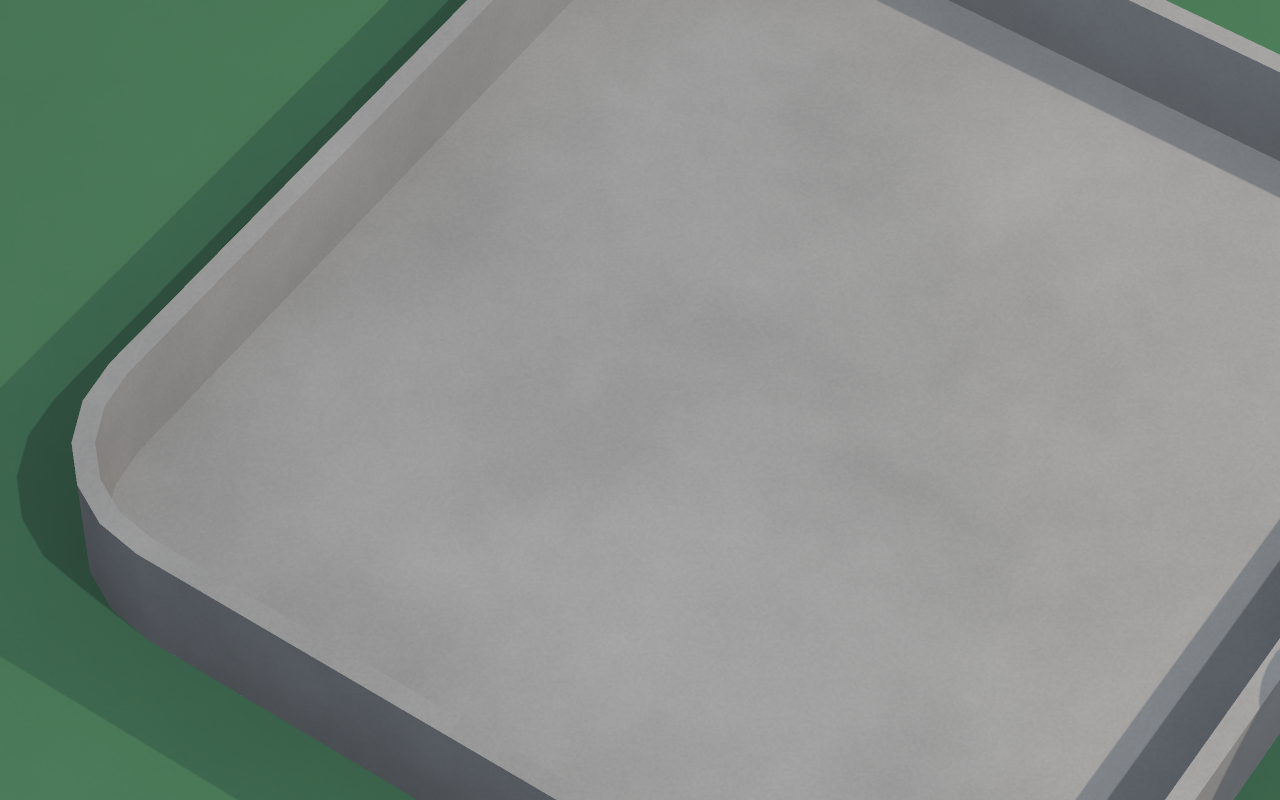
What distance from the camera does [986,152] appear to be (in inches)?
36.19

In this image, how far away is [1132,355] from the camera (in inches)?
34.78

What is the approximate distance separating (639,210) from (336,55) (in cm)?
8.5

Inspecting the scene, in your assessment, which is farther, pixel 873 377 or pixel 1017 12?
pixel 1017 12

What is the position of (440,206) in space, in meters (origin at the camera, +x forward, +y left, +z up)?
(0.906, 0.044, 0.043)

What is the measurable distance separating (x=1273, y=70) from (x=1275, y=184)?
2.8 cm

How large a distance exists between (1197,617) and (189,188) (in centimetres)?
24.5

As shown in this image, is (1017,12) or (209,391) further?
(1017,12)

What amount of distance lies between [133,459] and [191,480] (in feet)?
0.045

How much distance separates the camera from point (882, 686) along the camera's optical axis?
32.60 inches

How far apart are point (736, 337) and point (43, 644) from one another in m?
0.164

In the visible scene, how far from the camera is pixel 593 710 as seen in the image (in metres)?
0.823

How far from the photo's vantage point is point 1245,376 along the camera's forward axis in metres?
0.880

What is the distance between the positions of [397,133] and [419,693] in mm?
139

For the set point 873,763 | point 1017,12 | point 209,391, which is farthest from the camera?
point 1017,12

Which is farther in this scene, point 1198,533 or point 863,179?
point 863,179

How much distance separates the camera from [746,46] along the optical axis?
93.8 cm

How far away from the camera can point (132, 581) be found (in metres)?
0.823

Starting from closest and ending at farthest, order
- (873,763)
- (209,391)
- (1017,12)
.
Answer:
(873,763)
(209,391)
(1017,12)

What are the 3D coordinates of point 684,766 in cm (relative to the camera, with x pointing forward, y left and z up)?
(81.5, -0.9, -7.3)

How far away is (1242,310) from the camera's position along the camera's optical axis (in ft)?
2.926

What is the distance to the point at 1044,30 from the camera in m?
0.936

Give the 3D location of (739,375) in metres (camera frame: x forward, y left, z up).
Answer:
(0.878, -0.021, 0.005)
